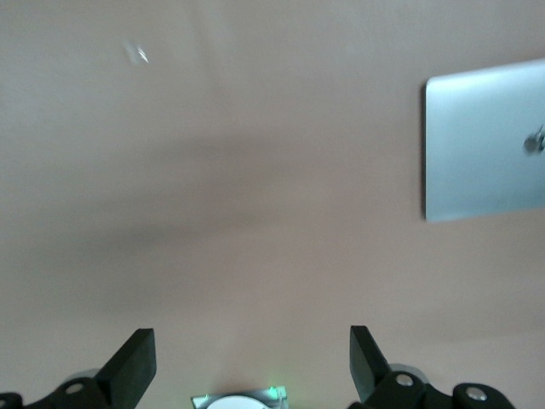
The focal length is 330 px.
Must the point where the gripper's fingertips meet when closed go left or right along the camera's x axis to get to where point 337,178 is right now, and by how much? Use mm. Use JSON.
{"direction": "right", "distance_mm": 105}

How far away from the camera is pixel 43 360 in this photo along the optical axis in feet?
2.104

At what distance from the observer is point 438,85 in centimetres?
44.5

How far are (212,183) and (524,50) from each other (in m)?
0.462

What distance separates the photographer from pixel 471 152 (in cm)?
47.7

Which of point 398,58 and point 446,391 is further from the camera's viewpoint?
point 446,391

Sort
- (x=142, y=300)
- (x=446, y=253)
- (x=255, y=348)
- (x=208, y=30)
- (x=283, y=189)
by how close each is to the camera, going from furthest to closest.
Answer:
(x=255, y=348) → (x=142, y=300) → (x=446, y=253) → (x=283, y=189) → (x=208, y=30)

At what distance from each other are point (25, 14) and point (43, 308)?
0.475 meters

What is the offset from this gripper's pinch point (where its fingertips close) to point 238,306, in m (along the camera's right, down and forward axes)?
(-0.054, 0.113, 0.424)

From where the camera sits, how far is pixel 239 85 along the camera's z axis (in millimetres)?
451

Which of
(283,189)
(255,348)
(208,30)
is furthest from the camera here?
(255,348)

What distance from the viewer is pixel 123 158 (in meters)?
0.491

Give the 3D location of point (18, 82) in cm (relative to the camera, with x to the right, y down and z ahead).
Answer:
(-35.4, -17.4, 45.2)

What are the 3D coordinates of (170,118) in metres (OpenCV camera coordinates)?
(-0.149, -0.127, 0.469)

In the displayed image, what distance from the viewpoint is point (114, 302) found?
0.588m

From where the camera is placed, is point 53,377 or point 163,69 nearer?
point 163,69

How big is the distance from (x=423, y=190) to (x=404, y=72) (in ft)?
0.579

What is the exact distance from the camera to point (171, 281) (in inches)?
22.46

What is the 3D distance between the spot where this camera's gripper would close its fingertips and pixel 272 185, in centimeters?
35.3

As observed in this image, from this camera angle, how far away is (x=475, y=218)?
52.1 cm

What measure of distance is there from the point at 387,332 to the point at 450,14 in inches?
20.22

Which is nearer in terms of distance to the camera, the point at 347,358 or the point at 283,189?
the point at 283,189

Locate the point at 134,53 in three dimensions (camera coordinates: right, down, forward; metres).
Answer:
(-0.188, -0.207, 0.437)

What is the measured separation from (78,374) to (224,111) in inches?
23.59

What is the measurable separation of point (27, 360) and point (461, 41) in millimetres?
918

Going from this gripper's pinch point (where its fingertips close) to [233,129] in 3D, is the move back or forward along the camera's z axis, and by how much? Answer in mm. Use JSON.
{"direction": "forward", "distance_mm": 309}

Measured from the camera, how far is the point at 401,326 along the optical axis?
0.602 m
